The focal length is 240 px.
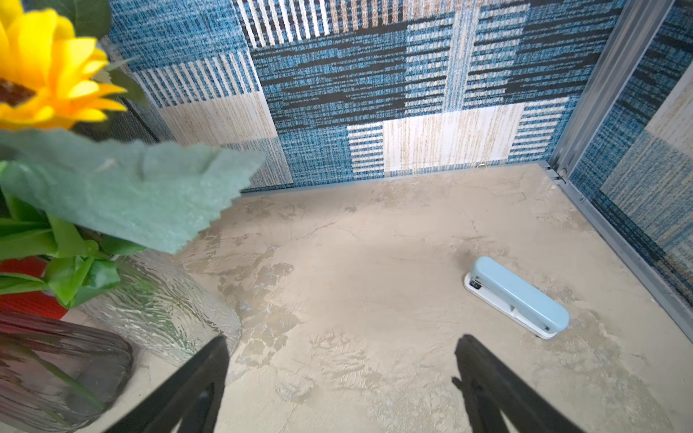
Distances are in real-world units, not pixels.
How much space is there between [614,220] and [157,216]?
0.62 metres

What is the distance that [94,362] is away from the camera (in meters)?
0.29

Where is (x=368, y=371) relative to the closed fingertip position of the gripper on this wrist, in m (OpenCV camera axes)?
(0.030, 0.125, 0.196)

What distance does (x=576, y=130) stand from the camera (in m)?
0.44

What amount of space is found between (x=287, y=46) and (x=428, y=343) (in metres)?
0.46

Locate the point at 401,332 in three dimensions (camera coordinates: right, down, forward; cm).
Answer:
(7.6, 14.2, 31.3)

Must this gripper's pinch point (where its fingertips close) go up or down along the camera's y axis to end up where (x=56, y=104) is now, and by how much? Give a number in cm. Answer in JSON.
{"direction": "up", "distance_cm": 8.8}

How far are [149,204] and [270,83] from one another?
0.41 m

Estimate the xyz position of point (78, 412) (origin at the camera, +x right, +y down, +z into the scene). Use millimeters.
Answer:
(-304, 213, 280)

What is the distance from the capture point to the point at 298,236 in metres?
0.45

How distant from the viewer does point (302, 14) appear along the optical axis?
37.0 cm

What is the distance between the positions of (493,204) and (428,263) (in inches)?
6.68

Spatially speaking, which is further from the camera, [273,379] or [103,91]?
[273,379]

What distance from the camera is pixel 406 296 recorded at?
1.127ft

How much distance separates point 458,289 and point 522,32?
0.38 meters

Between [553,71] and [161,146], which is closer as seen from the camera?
[161,146]

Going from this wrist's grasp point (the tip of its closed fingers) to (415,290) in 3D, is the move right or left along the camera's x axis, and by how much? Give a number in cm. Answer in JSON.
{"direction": "right", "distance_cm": 10.3}

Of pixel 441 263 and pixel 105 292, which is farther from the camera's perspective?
pixel 441 263

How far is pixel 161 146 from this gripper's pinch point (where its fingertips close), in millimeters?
92

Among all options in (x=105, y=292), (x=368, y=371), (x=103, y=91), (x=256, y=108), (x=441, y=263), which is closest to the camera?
(x=103, y=91)

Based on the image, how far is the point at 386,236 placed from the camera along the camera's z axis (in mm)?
416

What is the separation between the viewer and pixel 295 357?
1.029 ft

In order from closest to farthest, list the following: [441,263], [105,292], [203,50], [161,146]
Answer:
[161,146]
[105,292]
[441,263]
[203,50]

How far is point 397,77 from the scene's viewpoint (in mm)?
423

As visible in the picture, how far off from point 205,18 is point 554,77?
22.43 inches

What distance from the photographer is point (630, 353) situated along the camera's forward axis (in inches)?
10.50

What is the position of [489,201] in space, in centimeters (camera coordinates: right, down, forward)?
(26.1, -2.0, 43.4)
